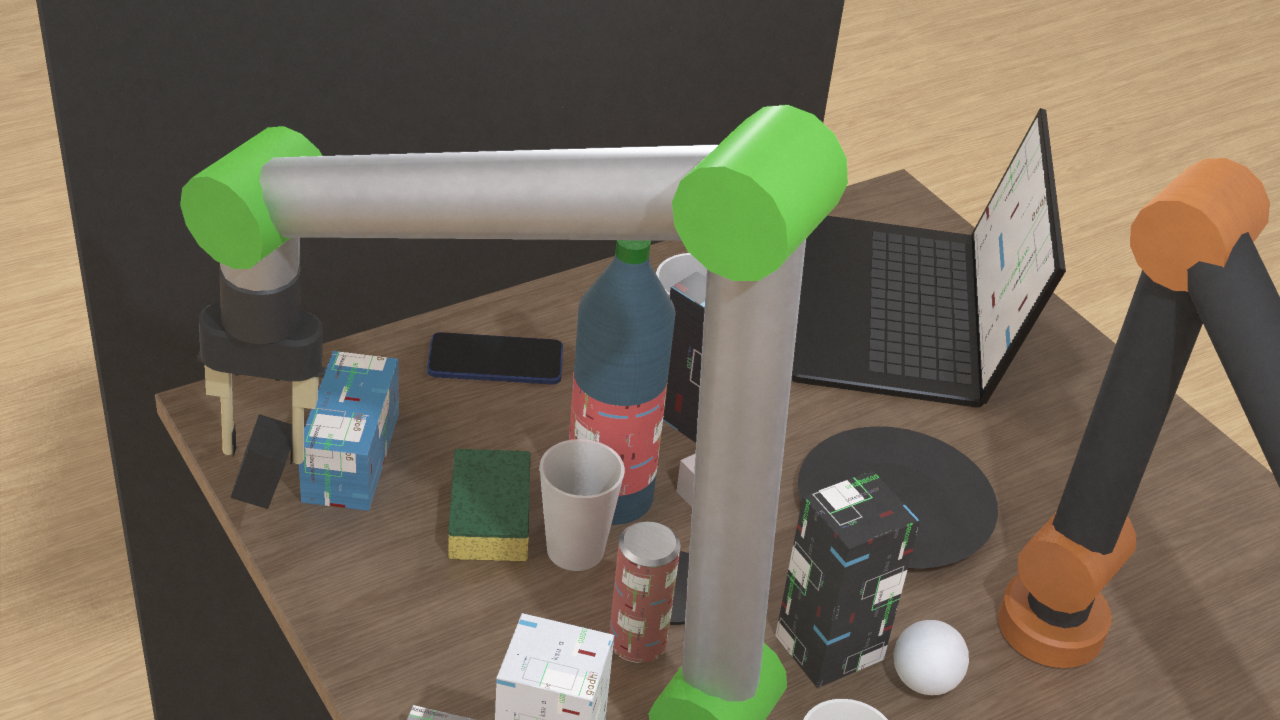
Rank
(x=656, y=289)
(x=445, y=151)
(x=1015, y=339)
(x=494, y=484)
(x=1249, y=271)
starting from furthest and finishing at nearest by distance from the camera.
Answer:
(x=445, y=151)
(x=1015, y=339)
(x=494, y=484)
(x=656, y=289)
(x=1249, y=271)

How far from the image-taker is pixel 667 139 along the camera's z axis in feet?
7.175

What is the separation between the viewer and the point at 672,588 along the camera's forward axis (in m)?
1.479

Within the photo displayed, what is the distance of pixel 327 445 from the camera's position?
1.602 metres

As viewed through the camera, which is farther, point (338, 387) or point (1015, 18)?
point (1015, 18)

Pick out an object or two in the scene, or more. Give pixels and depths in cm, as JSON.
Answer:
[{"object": "phone", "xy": [495, 358], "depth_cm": 182.1}, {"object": "block", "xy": [263, 462], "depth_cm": 149.8}]

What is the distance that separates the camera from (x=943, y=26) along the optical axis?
4.410 m

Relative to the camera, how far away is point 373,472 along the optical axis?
1.642 metres

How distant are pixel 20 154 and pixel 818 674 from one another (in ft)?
8.845

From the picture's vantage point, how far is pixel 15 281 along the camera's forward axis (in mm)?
3318

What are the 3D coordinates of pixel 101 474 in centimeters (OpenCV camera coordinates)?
(-92.8, 19.7, 293.7)

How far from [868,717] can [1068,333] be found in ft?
2.269

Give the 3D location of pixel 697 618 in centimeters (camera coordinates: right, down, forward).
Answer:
(4.3, 19.6, 129.0)

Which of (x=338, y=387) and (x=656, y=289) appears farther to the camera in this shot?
(x=338, y=387)

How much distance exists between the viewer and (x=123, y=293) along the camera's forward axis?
1.878m

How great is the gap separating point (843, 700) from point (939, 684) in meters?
0.117

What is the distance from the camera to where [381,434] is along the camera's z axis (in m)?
1.661

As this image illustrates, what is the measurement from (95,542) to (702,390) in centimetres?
192.1
